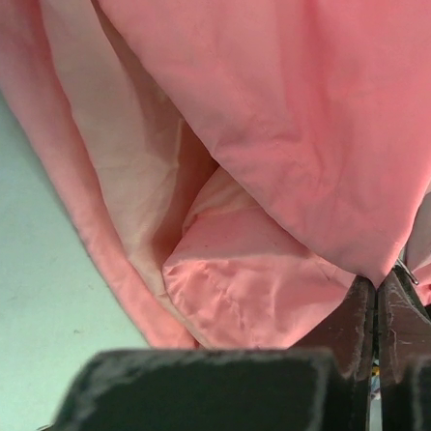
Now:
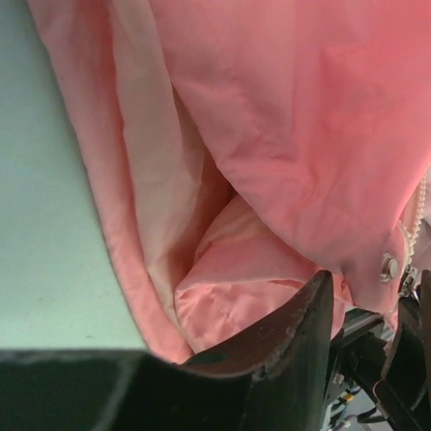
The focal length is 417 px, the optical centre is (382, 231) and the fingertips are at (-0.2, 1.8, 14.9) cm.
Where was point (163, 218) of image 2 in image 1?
[135, 206]
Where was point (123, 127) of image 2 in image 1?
[70, 108]
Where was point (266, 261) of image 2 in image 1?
[259, 236]
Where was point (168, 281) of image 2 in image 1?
[155, 269]
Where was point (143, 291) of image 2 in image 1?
[129, 281]
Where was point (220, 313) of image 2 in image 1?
[216, 289]
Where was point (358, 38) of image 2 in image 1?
out of view
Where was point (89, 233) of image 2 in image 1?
[58, 227]
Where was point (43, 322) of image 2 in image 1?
[21, 321]
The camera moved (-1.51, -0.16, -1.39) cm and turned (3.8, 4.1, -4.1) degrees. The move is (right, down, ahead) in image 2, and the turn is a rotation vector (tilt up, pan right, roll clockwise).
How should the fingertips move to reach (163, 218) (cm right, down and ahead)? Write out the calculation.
Match in image 1: (135, 206)
Lens distortion: small
Without the rotation = (135, 206) rotated by (-3.8, -4.1, 4.1) degrees = (95, 214)
Disparity in x = 95 - 163 = -68 px
Pixels from centre = 95 - 382 = -287 px
Depth = (focal length · move right - pixels from centre · move ahead) / disparity = (417 · (-1.51) - (-287) · (-1.39)) / (-68) = (-629.67 - 398.93) / (-68) = -1028.6 / (-68) = 15.1 cm
Right of the camera = (x - centre x) · depth / focal length = (163 - 382) · 15.1 / 417 = -7.9 cm
Down from the camera = (y - centre y) · depth / focal length = (218 - 231) · 15.1 / 417 = -0.5 cm
From the fingertips = (right, down, depth) - fingertips = (-7.9, -0.5, 15.1) - (-0.2, 1.8, 14.9) = (-7.7, -2.3, 0.2) cm
Would closing now pinch that exact spot? no
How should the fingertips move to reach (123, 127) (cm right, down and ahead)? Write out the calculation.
Match in image 1: (70, 108)
Lens distortion: small
Without the rotation = (70, 108) rotated by (-3.8, -4.1, 4.1) degrees = (37, 108)
Disparity in x = 37 - 123 = -86 px
Pixels from centre = 37 - 382 = -345 px
Depth = (focal length · move right - pixels from centre · move ahead) / disparity = (417 · (-1.51) - (-345) · (-1.39)) / (-86) = (-629.67 - 479.55) / (-86) = -1109.22 / (-86) = 12.9 cm
Right of the camera = (x - centre x) · depth / focal length = (123 - 382) · 12.9 / 417 = -8.0 cm
Down from the camera = (y - centre y) · depth / focal length = (127 - 231) · 12.9 / 417 = -3.2 cm
From the fingertips = (right, down, depth) - fingertips = (-8.0, -3.2, 12.9) - (-0.2, 1.8, 14.9) = (-7.8, -5.0, -2.0) cm
Would closing now pinch that exact spot? no
